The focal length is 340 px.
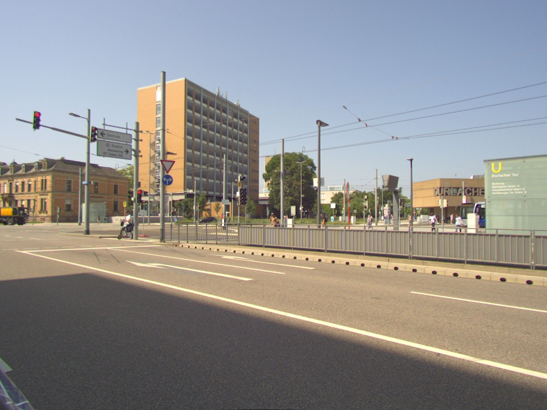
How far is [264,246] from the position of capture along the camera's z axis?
13.8m

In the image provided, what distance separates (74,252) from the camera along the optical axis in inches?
504

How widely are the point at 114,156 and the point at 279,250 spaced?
12.0 metres

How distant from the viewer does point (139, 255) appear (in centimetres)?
1224

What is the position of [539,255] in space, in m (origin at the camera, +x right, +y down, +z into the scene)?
(6.36, 1.18, 8.32)

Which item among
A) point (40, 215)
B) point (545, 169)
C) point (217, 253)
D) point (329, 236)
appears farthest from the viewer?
point (40, 215)

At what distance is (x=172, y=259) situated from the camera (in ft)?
36.3

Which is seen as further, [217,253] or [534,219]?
[534,219]

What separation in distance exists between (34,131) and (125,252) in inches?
334

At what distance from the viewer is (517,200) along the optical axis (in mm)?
17595

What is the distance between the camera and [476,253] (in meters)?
9.12

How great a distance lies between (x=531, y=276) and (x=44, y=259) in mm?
13289

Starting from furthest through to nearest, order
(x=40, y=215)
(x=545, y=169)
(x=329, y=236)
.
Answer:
(x=40, y=215), (x=545, y=169), (x=329, y=236)

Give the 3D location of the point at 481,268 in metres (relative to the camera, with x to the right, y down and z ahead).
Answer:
(5.35, 1.59, 8.94)

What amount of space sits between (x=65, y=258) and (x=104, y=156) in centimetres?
960

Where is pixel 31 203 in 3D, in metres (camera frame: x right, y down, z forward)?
(-54.86, -0.38, 75.97)

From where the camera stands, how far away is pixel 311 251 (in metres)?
12.3

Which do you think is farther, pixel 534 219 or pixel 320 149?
pixel 534 219

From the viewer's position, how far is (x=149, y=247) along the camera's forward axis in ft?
50.8

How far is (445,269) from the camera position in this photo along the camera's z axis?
9.11 meters

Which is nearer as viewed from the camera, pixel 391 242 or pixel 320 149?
pixel 391 242

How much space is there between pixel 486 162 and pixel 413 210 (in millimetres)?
4451

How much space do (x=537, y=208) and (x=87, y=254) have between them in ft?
66.6
